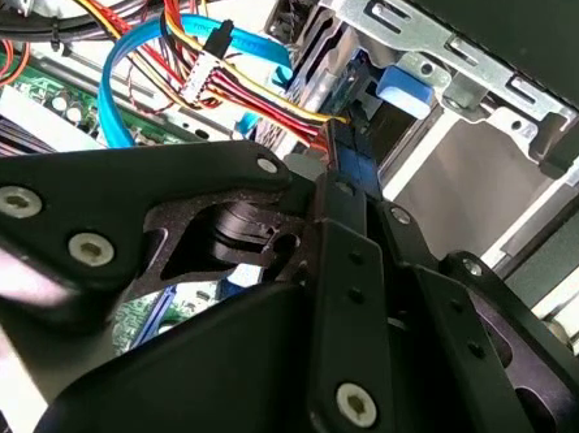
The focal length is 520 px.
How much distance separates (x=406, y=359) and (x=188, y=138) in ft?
0.86

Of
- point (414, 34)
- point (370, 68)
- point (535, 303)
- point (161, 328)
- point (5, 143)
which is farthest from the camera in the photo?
point (161, 328)

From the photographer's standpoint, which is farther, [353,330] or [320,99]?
[320,99]

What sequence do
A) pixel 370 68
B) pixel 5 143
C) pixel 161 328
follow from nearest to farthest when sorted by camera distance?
pixel 370 68, pixel 5 143, pixel 161 328

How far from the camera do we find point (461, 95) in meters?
0.16

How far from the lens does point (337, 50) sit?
0.18 m

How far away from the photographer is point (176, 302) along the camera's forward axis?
40.3 cm

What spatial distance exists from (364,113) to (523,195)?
8.1 cm

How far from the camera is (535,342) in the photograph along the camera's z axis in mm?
103

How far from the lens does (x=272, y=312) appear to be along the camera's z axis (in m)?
0.08

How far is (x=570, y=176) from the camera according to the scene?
0.524ft

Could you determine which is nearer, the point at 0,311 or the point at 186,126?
the point at 0,311

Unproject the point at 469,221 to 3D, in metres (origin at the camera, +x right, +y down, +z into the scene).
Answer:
(0.082, 0.002, 0.232)

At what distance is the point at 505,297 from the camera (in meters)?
0.11

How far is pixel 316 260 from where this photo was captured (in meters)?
0.09

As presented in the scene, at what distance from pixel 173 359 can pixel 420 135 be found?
0.411 ft

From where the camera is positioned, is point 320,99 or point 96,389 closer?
point 96,389

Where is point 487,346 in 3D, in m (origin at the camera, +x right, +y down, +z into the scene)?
(0.034, 0.022, 0.088)

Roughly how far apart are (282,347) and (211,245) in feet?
0.12

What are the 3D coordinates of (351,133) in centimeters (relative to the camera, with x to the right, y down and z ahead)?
(1.9, -2.5, 15.4)

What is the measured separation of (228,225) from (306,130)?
62 millimetres

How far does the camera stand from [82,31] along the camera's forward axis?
0.810 ft

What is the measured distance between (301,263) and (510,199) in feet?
0.46
